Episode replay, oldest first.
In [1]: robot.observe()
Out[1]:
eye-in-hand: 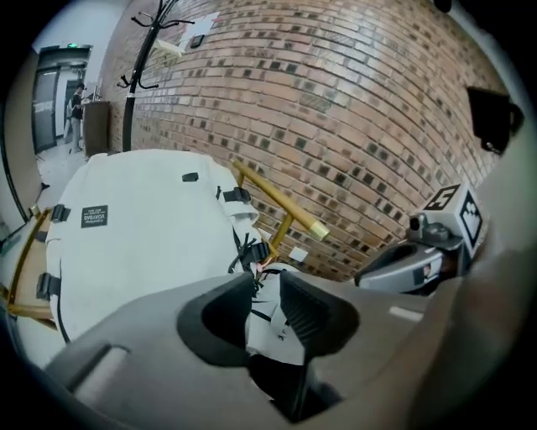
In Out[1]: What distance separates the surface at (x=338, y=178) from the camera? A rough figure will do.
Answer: Around 0.49 m.
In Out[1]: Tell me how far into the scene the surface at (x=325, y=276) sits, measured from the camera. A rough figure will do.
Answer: Around 0.74 m.
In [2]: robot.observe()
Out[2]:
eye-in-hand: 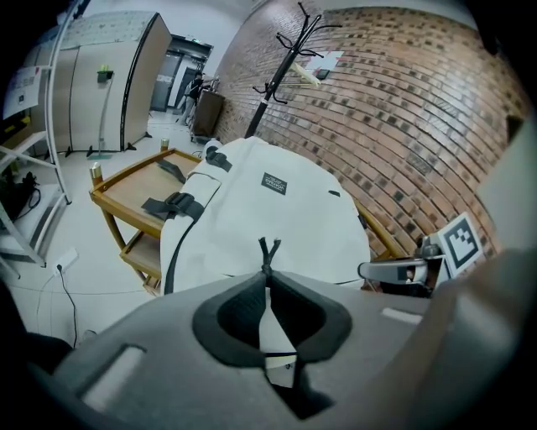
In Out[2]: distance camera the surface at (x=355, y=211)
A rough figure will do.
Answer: Around 0.29 m.
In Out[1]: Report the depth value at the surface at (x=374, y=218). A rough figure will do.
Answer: Around 0.50 m.
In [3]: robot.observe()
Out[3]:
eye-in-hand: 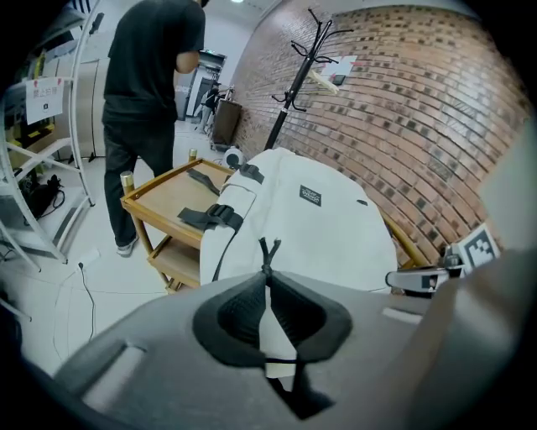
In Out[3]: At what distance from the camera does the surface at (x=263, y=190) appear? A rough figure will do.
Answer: Around 0.23 m.
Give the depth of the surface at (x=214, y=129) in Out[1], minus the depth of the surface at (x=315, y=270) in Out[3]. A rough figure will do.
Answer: 0.42 m.
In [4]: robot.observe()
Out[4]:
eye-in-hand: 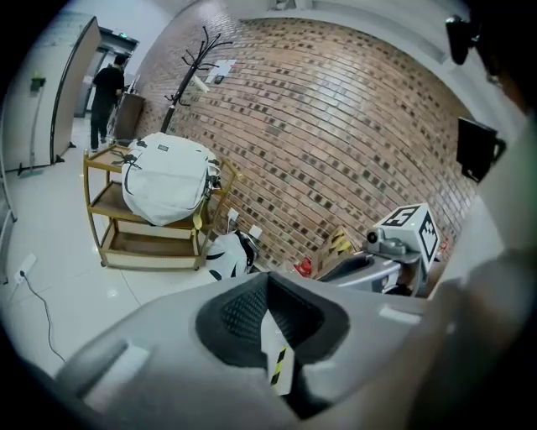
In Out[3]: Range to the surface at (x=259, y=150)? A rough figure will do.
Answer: Around 1.56 m.
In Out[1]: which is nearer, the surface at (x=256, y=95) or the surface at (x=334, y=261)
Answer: The surface at (x=256, y=95).
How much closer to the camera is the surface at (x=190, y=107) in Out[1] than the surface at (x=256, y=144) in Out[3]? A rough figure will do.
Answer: 1.08 m.
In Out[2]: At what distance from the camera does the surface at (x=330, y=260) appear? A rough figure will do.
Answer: Around 0.18 m.
